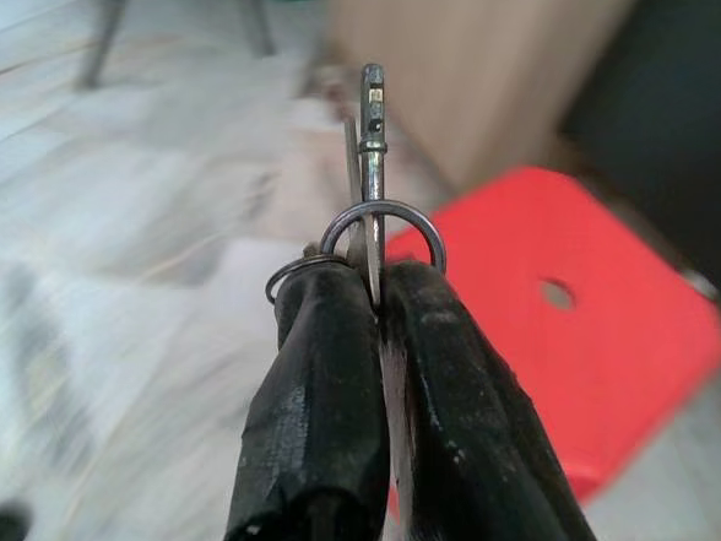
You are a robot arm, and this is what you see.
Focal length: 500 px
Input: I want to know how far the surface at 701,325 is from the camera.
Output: Around 0.434 m.
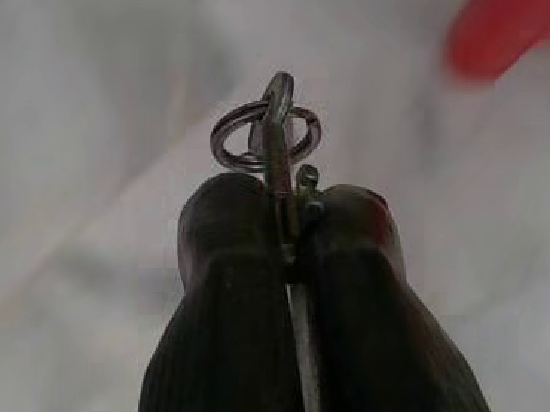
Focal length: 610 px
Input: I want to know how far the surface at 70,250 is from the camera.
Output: Around 0.730 m.
